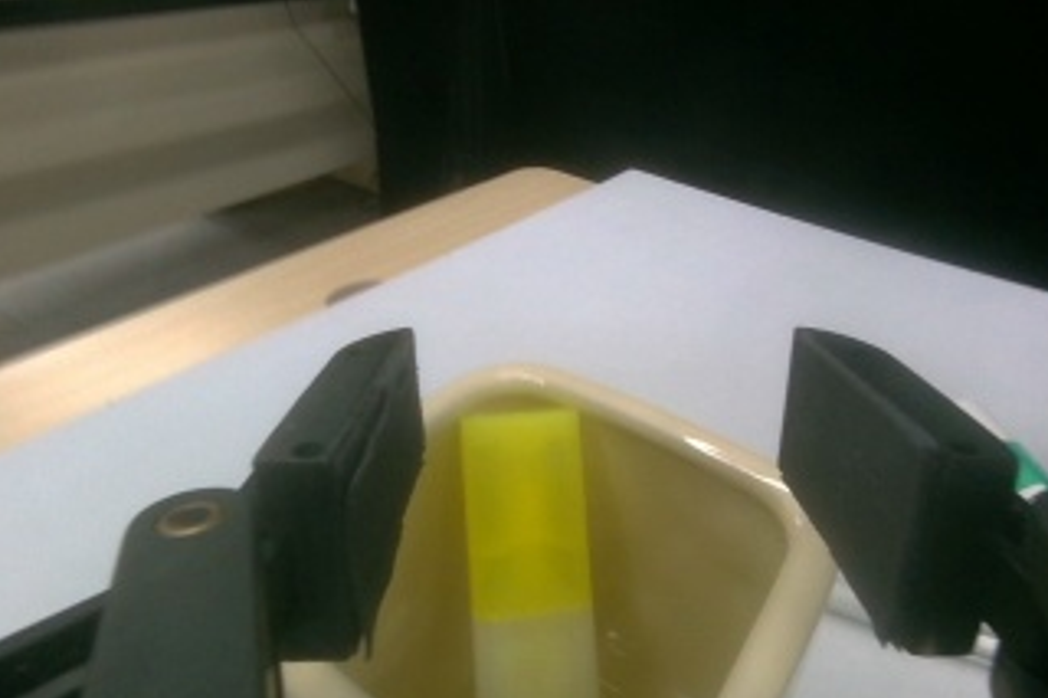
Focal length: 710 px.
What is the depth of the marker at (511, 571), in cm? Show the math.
Physical span: about 2.4 cm
Edge pixels: (468, 574), (589, 566)
Span in the image = sqrt((589 - 468)^2 + (574 - 566)^2) = 121 px
Distance = focal length * physical span / span in the image = 710 * 2.4 / 121 = 14.1 cm
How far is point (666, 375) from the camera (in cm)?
33.6
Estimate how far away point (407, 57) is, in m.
1.386
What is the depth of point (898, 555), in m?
0.072
